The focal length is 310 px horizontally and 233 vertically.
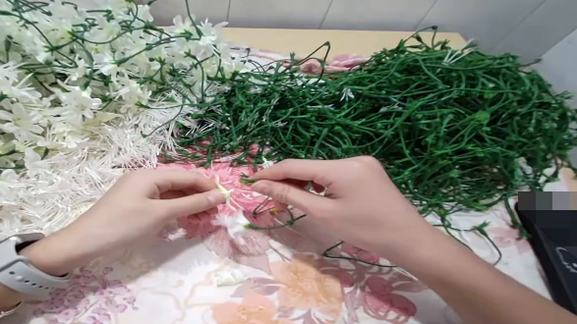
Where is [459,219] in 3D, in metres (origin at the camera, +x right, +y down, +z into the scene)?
(0.149, 0.073, 0.338)

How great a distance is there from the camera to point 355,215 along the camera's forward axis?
20.3 cm

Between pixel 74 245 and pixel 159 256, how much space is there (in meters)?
0.089

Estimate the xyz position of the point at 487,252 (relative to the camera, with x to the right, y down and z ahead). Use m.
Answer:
(0.165, 0.107, 0.319)

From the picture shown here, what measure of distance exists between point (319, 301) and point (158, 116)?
26.0 centimetres

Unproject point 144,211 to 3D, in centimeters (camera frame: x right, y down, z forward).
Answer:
(-8.6, 3.7, 17.4)

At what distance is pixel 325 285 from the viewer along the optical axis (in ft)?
0.803

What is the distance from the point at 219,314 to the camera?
203 mm

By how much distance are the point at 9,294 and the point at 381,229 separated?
235mm

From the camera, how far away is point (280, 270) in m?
0.246

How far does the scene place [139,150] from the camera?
0.288m

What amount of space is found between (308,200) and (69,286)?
20.2 cm

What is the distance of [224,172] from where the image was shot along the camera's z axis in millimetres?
317

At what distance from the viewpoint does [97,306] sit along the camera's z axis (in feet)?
0.587

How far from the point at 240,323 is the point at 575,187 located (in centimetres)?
38.9

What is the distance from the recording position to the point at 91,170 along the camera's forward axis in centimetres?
25.2

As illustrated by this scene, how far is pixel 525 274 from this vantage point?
0.315 m

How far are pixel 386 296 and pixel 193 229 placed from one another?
16.9 centimetres
